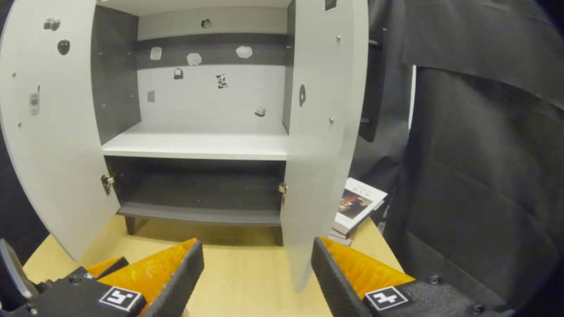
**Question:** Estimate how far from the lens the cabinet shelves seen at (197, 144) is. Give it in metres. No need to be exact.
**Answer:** Roughly 0.51 meters.

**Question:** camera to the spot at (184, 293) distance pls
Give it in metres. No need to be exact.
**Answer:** Roughly 0.09 meters.

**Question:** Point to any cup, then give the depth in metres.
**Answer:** This photo doesn't show any cup.

